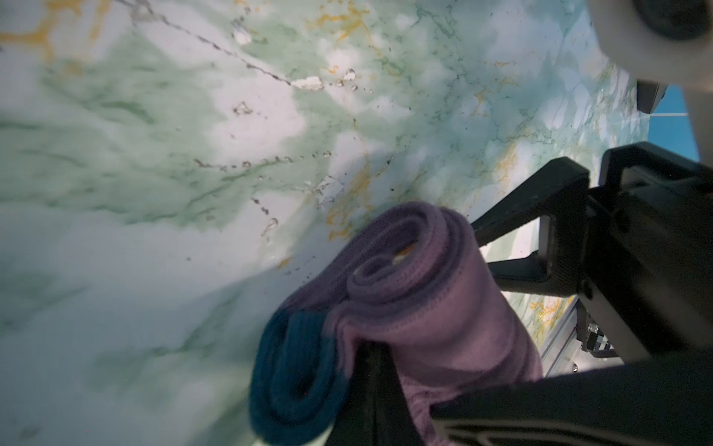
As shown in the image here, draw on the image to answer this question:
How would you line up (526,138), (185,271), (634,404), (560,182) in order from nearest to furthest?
(634,404)
(185,271)
(560,182)
(526,138)

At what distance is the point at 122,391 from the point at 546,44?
27.8cm

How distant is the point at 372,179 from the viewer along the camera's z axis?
107mm

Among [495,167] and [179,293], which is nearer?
[179,293]

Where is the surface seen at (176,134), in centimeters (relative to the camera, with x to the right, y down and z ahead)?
(-5.3, -1.8, 6.7)

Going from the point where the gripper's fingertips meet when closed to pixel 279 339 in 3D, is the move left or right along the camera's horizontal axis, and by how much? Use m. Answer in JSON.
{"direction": "left", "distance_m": 0.030}

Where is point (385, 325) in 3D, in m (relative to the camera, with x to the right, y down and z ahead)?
(0.004, 0.032, 0.071)

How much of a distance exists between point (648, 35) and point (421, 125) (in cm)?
7.4

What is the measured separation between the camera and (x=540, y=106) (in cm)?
19.0

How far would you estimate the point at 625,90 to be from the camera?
1.089ft

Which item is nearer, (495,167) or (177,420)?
(177,420)

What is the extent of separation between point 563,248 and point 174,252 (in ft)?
0.493

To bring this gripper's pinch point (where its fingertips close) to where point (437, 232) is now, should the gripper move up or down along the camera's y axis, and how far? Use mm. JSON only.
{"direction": "up", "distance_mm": 43}

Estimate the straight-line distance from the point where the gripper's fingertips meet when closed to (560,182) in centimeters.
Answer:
10.0

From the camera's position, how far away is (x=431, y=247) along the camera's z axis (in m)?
0.077

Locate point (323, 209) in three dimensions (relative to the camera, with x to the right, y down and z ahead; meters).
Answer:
(-0.018, 0.001, 0.095)

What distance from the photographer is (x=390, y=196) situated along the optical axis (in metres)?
0.113

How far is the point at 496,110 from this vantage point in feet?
0.510

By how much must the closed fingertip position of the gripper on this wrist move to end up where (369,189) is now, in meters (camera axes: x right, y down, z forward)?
(0.000, -0.058, 0.012)

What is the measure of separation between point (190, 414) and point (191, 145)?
7.5 centimetres

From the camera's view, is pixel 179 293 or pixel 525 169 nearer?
pixel 179 293

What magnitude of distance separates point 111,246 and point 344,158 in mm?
70

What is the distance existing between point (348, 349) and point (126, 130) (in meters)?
0.078

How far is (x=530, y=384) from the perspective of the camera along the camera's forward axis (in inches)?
2.48

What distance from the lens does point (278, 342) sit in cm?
8.3

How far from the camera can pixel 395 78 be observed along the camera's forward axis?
0.108m

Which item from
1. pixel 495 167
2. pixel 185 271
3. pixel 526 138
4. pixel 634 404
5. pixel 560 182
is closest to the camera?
pixel 634 404
